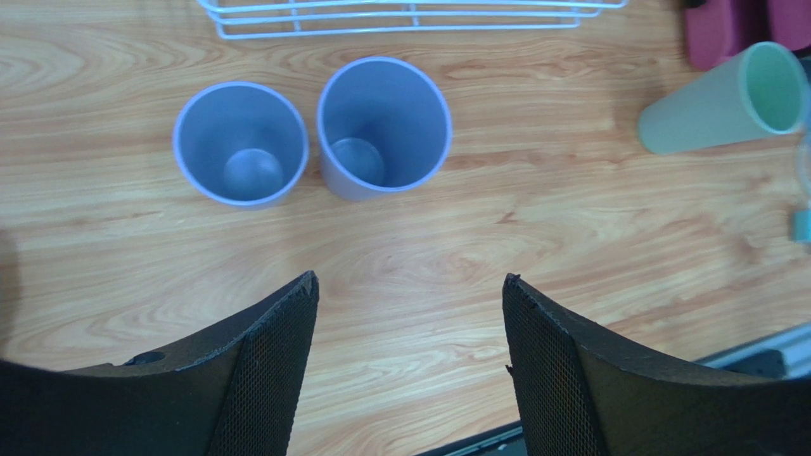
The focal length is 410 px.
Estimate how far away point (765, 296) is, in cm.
53.3
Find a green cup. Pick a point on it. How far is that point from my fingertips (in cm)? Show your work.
Where the fingertips would meet: at (409, 284), depth ≈ 14.9 cm
Green cup: at (744, 103), depth ≈ 36.6 cm
Forward = object depth - fingertip depth = 36.6 - 14.9 = 21.7 cm
Right of the fingertips ≈ 30.1 cm
Down from the fingertips ≈ -13.4 cm
Distance = √(forward² + right² + down²) = √(21.7² + 30.1² + (-13.4)²) = 39.5 cm
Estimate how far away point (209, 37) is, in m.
0.353
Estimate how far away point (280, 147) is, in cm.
33.1
